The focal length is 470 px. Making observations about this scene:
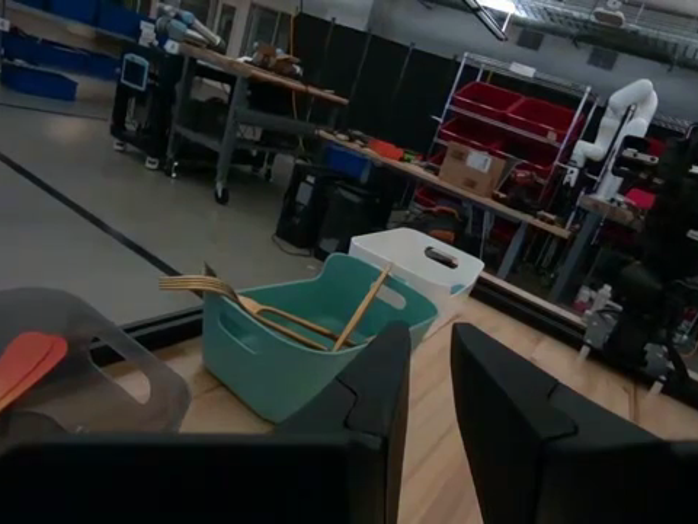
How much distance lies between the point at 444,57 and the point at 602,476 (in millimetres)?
5224

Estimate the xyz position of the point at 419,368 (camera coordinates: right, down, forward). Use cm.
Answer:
(7.7, 11.6, 50.5)

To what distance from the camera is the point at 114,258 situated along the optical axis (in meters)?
2.38

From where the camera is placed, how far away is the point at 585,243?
8.381 feet

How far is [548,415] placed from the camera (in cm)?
6.1

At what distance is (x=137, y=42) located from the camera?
4033 mm

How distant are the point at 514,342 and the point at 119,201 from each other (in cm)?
302.1

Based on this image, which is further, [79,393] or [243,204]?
[243,204]

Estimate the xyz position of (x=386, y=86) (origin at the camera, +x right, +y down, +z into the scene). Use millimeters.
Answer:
(370, -1710, 4593)

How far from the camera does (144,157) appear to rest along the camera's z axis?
4.22 m

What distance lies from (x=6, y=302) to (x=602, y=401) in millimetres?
603

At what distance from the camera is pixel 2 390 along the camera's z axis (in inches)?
10.38

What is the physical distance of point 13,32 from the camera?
5058mm

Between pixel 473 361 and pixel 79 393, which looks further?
pixel 79 393

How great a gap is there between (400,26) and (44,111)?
3.52 meters

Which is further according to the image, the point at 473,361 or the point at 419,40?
the point at 419,40

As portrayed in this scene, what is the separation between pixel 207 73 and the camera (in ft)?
13.28
